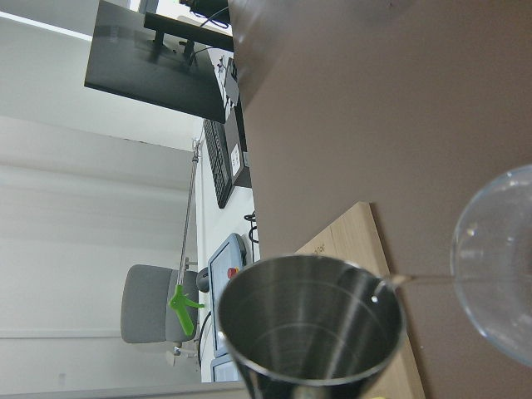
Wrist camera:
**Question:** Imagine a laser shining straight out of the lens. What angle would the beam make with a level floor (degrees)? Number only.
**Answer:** 26

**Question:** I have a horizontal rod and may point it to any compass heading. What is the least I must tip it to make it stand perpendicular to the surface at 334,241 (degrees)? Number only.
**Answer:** 88

